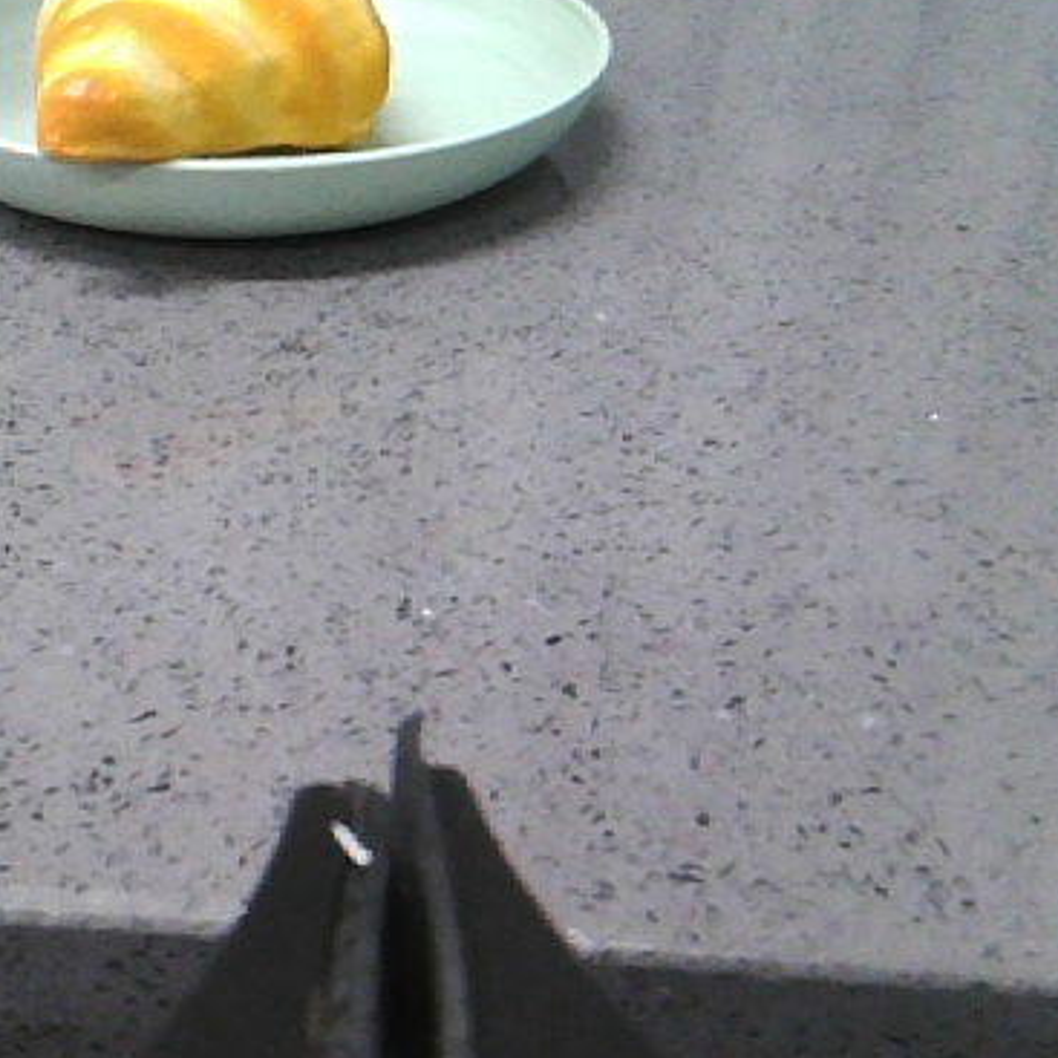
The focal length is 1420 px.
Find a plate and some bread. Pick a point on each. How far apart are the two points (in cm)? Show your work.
Plate: at (497, 50), depth ≈ 41.2 cm
Bread: at (214, 30), depth ≈ 29.8 cm
Difference in the image plane ≈ 7.7 cm
Depth difference = 41.2 − 29.8 = 11.4 cm
Straight-line distance = √(difference in the image plane² + depth difference²) = √(7.7² + 11.4²) = 13.8 cm
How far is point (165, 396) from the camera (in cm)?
27.6
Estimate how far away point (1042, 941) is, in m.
0.172
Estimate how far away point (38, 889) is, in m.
0.177
